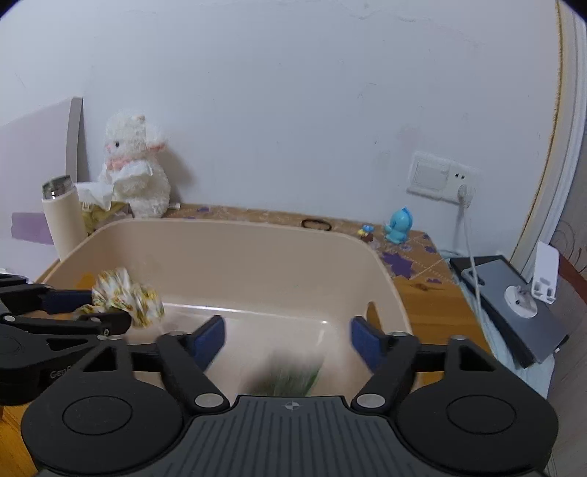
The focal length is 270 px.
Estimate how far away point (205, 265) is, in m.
0.30
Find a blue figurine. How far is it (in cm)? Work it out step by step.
Location: (400, 225)
Endpoints: (392, 243), (405, 207)
Apparent size = sqrt((405 - 392)^2 + (243 - 207)^2) = 38 px
True size ≈ 7.5 cm
Distance from the camera = focal length * true size / apparent size = 270 * 7.5 / 38 = 53.3 cm
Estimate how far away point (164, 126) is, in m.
0.49
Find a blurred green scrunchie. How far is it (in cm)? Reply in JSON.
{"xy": [290, 374], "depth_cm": 26.3}
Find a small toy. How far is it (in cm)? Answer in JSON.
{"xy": [366, 231], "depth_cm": 52.3}
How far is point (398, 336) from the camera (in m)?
0.09
